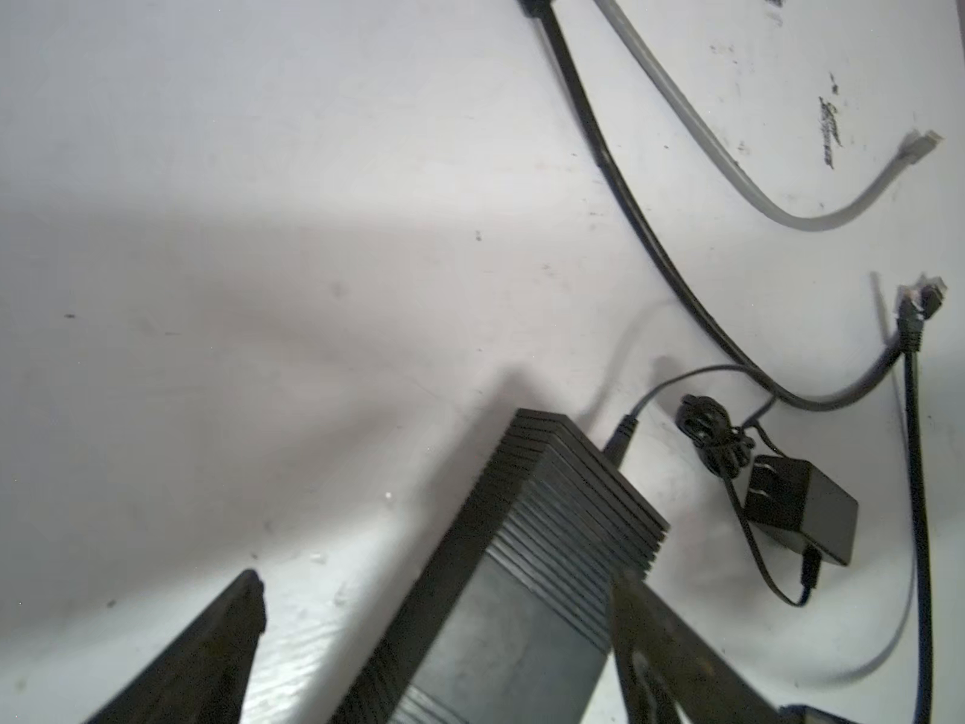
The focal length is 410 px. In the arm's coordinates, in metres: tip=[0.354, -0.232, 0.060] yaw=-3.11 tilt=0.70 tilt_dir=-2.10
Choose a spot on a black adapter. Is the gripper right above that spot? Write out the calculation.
Black adapter: pixel (799, 506)
Where the gripper would land: (370, 529)
Error right in the image ~ 0.206 m
Error up in the image ~ -0.008 m (measured parallel to the ground, though from here the point appears above the landing spot)
Image right, in the arm's axes = (cos(yaw), sin(yaw)) = (cos(-3.11), sin(-3.11)) = (-1.000, -0.032)
Image up, in the arm's axes = (-sin(yaw), cos(yaw)) = (0.032, -1.000)
Move = error right * image right + error up * image up = 0.206 * (-1.000, -0.032) + (-0.008) * (0.032, -1.000) = (-0.206, 0.001) m
Target = tip + move = (0.354, -0.232) + (-0.206, 0.001) = (0.148, -0.231) m
Length of the move = sqrt((-0.206)**2 + 0.001**2) = 0.206 m
Lined up (within 0.02 m)? 0.206 >= 0.02, so no
